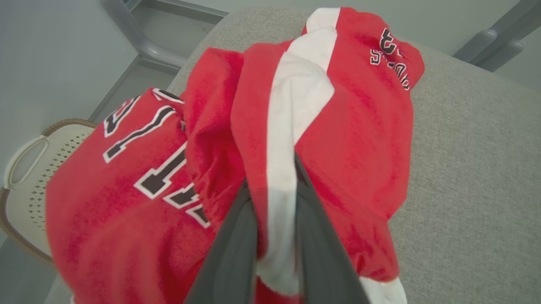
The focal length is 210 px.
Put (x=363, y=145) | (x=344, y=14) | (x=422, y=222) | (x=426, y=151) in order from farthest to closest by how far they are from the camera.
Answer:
(x=344, y=14)
(x=426, y=151)
(x=422, y=222)
(x=363, y=145)

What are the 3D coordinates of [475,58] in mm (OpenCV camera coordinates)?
(504, -213, 483)

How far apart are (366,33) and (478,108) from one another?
0.444 ft

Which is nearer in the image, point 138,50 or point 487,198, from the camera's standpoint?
point 487,198

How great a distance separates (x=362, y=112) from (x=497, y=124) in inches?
6.37

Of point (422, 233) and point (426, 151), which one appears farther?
point (426, 151)

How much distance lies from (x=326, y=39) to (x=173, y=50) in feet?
1.97

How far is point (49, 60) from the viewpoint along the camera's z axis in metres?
0.37

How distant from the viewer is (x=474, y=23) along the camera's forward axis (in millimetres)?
425

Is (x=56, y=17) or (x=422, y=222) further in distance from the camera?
(x=56, y=17)

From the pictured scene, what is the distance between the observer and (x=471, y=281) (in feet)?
0.47

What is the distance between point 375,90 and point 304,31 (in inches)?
3.90

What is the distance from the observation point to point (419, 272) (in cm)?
14.5

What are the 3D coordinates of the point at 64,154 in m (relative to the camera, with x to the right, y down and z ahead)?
(-0.483, 0.023, 0.462)

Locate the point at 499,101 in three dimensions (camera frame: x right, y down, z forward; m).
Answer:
(0.240, -0.045, 0.204)

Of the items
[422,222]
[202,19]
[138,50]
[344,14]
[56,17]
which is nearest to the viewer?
[422,222]

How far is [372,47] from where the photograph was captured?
7.45 inches

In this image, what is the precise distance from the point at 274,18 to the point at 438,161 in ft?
0.76

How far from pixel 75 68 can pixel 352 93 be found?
22.13 inches

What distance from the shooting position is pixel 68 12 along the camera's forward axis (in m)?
0.36

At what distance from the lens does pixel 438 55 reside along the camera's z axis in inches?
9.08

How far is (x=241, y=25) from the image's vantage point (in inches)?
9.82

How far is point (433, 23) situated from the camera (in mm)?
459
